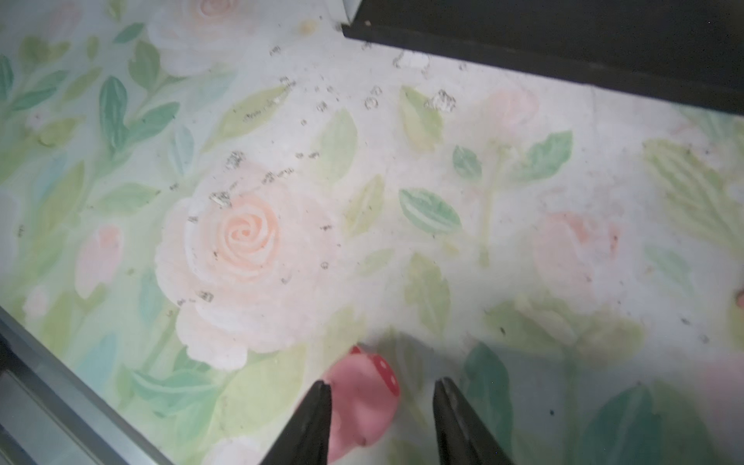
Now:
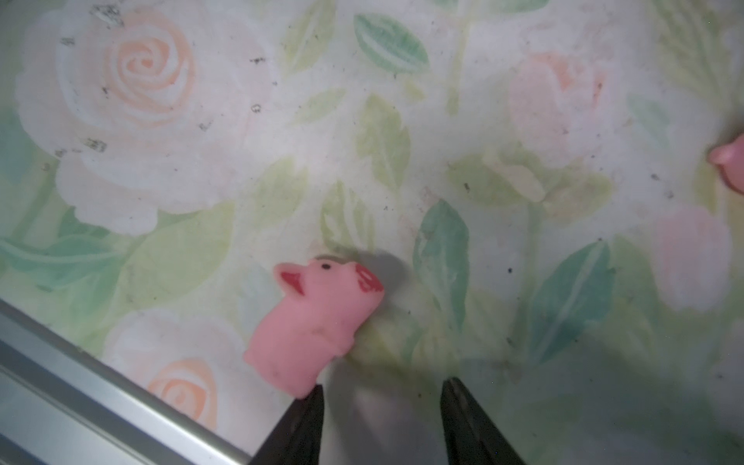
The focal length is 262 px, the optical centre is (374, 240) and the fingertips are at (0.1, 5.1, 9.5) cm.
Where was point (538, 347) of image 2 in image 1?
out of view
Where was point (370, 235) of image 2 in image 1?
[419, 374]
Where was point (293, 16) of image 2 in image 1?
[352, 192]
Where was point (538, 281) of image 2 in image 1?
[581, 425]
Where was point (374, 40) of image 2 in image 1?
[415, 208]
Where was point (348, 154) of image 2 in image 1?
[398, 302]
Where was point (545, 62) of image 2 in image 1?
[561, 219]
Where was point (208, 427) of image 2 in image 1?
out of view
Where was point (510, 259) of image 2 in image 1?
[550, 401]
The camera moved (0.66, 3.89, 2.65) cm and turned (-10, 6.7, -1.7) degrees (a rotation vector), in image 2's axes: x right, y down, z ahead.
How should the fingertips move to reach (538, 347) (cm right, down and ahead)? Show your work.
In image 1: out of view, so can't triangulate
Estimated depth ≈ 10.2 cm
Right of the camera ≈ 6.4 cm
Down from the camera ≈ 3.9 cm
Offset = (right, down, depth) - fingertips = (6.4, 3.9, 10.2) - (0.1, 5.1, 9.5) = (6.3, -1.2, 0.7) cm
Would the fingertips close on that exact spot? no
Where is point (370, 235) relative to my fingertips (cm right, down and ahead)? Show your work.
In image 1: (419, 374)
Lens distortion: small, but non-square pixels can throw off triangulation
Estimated depth ≈ 10.6 cm
Right of the camera = (x - centre x) * depth / focal length = (370 - 374) * 10.6 / 262 = -0.2 cm
Down from the camera = (y - centre y) * depth / focal length = (235 - 240) * 10.6 / 262 = -0.2 cm
Offset = (right, down, depth) - fingertips = (-0.2, -0.2, 10.6) - (0.1, 5.1, 9.5) = (-0.3, -5.3, 1.1) cm
Would the fingertips close on that exact spot? no
